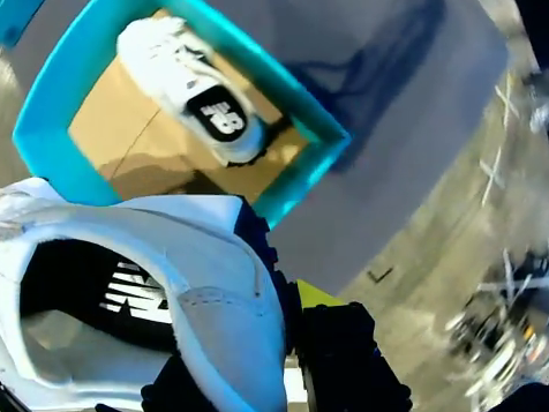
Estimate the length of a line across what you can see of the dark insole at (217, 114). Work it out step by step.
True size ≈ 4.6 cm
Edges: (204, 127), (236, 98)
Apparent size = √((236 - 204)² + (127 - 98)²) = 43 px
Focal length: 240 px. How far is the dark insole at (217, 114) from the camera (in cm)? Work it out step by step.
Distance = focal length · true size / apparent size = 240 · 4.6 / 43 = 25.7 cm
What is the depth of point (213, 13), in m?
0.199
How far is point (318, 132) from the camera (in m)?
0.284
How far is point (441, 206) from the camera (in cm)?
128.3
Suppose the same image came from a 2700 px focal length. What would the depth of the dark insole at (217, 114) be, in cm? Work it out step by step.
Distance = focal length · true size / apparent size = 2700 · 4.6 / 43 = 288.8 cm
